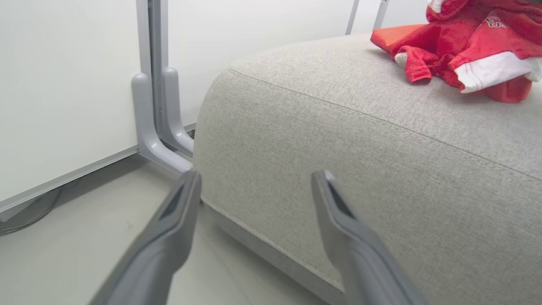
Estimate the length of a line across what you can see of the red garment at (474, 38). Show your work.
Actual span ≈ 14.7 cm
Opposite edges: (429, 0), (530, 85)
Span in the image = √((530 - 429)² + (85 - 0)²) = 132 px
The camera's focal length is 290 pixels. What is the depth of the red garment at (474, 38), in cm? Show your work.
Distance = focal length × actual span / span in the image = 290 × 14.7 / 132 = 32.3 cm
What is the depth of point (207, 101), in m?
0.431
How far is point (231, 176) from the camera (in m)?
0.421
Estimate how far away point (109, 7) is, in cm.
49.8
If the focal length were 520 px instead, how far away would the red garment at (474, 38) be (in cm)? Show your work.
Distance = focal length × actual span / span in the image = 520 × 14.7 / 132 = 57.9 cm
